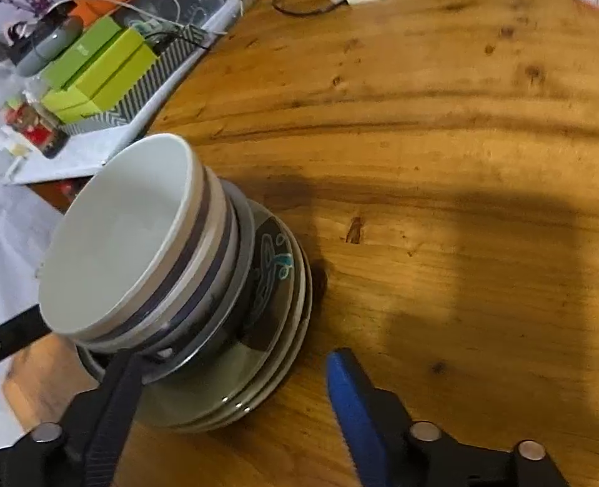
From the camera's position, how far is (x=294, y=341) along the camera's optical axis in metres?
0.187

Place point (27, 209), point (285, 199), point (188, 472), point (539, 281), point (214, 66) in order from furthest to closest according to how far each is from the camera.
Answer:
1. point (27, 209)
2. point (214, 66)
3. point (285, 199)
4. point (188, 472)
5. point (539, 281)

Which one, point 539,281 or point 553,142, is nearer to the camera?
point 539,281

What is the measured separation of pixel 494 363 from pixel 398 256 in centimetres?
7.9

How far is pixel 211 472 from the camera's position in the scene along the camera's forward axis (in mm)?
180

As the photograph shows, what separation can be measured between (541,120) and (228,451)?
27.5 cm

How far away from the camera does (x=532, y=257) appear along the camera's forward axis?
170 millimetres

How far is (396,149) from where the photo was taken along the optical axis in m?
0.251

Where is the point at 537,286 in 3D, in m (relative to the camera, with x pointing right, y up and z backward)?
(0.118, -0.019, -0.162)

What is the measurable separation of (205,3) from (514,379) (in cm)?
81.0

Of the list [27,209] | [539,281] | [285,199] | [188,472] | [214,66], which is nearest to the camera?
[539,281]

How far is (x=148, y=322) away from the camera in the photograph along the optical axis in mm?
142

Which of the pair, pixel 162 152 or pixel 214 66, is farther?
pixel 214 66

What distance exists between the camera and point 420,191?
0.734ft

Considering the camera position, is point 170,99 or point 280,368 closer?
point 280,368

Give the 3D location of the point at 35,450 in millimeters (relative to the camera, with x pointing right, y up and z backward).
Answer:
(-52, -43, -56)

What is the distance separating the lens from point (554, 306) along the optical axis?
0.499 ft

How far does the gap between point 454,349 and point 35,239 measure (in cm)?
125.2

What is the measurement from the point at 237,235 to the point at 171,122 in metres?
0.337

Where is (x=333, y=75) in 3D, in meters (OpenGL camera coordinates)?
(0.037, 0.156, -0.335)

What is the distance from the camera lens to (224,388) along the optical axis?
0.171m

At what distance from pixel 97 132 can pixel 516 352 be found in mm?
691

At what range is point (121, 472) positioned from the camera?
7.88 inches
